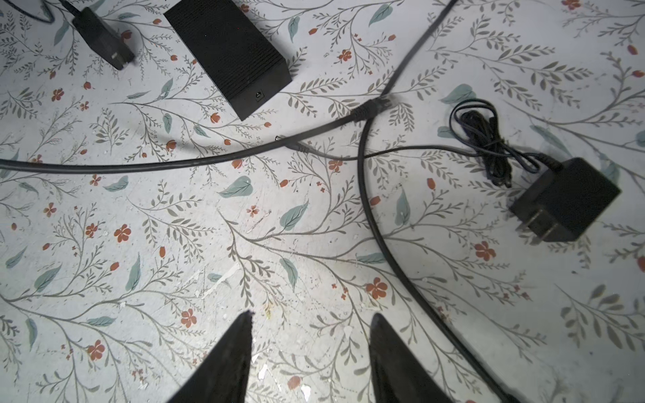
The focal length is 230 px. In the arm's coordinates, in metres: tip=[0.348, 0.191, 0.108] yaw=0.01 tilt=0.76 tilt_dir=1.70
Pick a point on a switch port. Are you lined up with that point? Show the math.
Switch port: at (258, 95)
Going straight down, the gripper lands at: (322, 296)
Gap right in the picture ~ -0.058 m
Gap up in the picture ~ 0.176 m
Picture right, in the arm's axes = (cos(yaw), sin(yaw)) = (cos(0.01), sin(0.01)) = (1.000, 0.010)
Picture up, in the arm's axes = (-sin(yaw), cos(yaw)) = (-0.010, 1.000)
Move = gap right * picture right + gap up * picture up = -0.058 * (1.000, 0.010) + 0.176 * (-0.010, 1.000) = (-0.060, 0.175) m
Goal = tip + move = (0.348, 0.191) + (-0.060, 0.175) = (0.288, 0.366) m
Length of the move = sqrt((-0.060)**2 + 0.175**2) = 0.185 m
Lined up (within 0.02 m)? 0.185 >= 0.02, so no
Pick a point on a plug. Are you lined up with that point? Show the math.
Plug: at (279, 138)
Going straight down, the gripper lands at: (322, 296)
Gap right in the picture ~ -0.038 m
Gap up in the picture ~ 0.132 m
Picture right, in the arm's axes = (cos(yaw), sin(yaw)) = (cos(0.01), sin(0.01)) = (1.000, 0.010)
Picture up, in the arm's axes = (-sin(yaw), cos(yaw)) = (-0.010, 1.000)
Move = gap right * picture right + gap up * picture up = -0.038 * (1.000, 0.010) + 0.132 * (-0.010, 1.000) = (-0.039, 0.132) m
Goal = tip + move = (0.348, 0.191) + (-0.039, 0.132) = (0.309, 0.323) m
Length of the move = sqrt((-0.039)**2 + 0.132**2) = 0.138 m
Lined up (within 0.02 m)? 0.138 >= 0.02, so no
